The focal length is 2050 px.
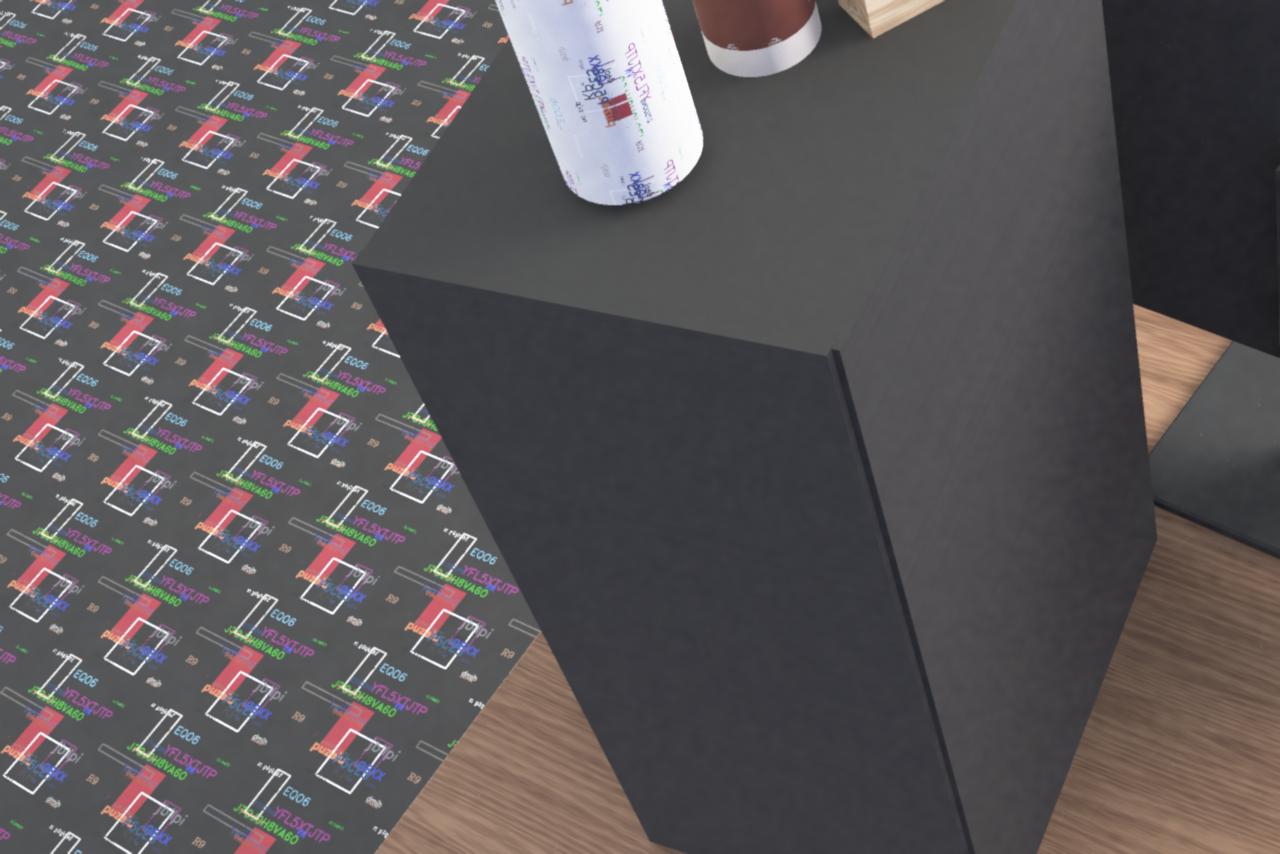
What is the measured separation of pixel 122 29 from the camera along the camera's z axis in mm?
3081

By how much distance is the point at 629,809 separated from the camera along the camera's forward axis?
4.210 ft

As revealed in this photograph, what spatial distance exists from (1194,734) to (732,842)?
282 mm

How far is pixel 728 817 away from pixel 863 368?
0.451 metres

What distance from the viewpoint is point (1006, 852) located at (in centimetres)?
113.5

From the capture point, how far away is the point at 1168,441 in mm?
1344

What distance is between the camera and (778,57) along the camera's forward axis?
0.881m

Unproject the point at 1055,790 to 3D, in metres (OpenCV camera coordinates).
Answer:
(0.244, 0.213, 1.205)

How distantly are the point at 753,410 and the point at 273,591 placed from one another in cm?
155.7

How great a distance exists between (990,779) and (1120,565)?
0.217 meters

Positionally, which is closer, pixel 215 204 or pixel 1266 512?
pixel 1266 512

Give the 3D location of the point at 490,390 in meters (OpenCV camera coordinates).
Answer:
(-0.066, -0.016, 0.910)

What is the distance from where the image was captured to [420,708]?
2.152m

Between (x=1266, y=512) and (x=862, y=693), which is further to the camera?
(x=1266, y=512)

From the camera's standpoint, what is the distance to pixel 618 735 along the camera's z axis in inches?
45.47

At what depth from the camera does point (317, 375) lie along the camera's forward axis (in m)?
2.507

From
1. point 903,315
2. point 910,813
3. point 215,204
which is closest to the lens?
point 903,315

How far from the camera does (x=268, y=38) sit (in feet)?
9.755

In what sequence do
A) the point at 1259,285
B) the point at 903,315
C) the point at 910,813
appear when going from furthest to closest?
1. the point at 1259,285
2. the point at 910,813
3. the point at 903,315

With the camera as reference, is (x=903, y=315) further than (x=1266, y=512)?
No

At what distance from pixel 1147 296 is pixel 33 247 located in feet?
6.216

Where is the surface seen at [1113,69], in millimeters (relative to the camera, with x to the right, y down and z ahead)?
(270, -204, 1172)

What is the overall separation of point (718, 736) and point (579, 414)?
0.274 meters
